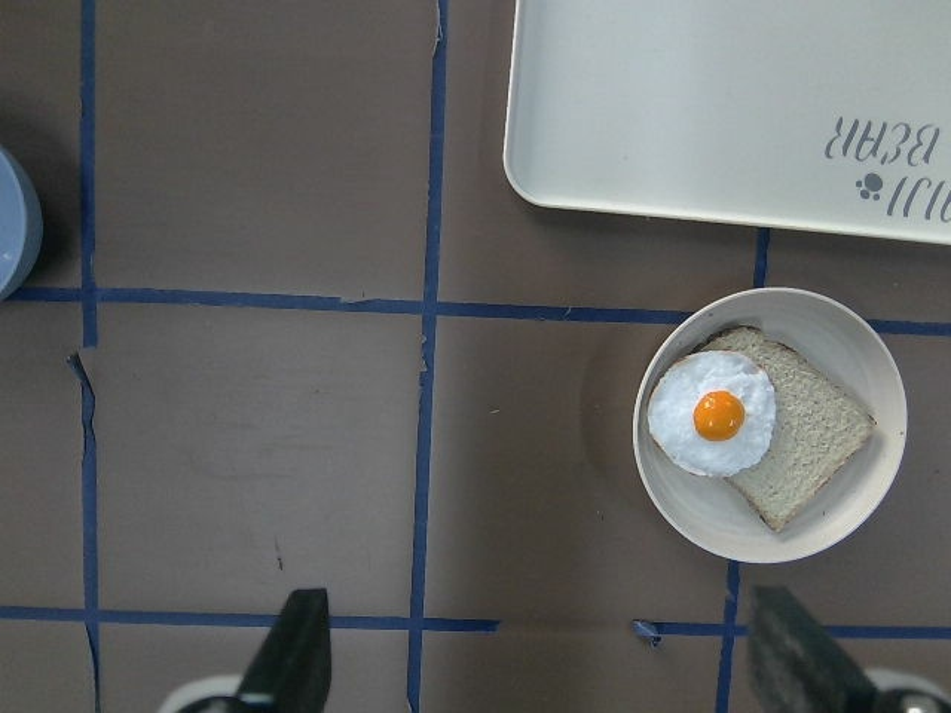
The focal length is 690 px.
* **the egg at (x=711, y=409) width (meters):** 0.090
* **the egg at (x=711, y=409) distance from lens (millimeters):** 481
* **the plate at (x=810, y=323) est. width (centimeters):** 19.8
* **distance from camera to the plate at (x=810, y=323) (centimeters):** 49.7
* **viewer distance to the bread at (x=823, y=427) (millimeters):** 498
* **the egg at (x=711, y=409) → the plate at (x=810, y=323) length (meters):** 0.100
